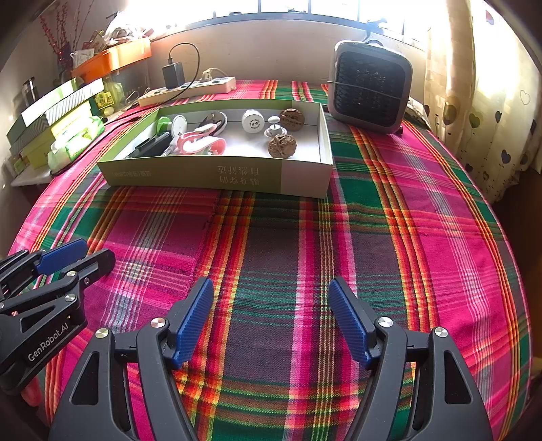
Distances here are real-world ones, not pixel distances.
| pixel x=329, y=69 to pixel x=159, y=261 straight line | 0.63 metres. |
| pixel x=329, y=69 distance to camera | 0.46 metres. |
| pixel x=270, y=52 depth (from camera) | 0.44 metres. |
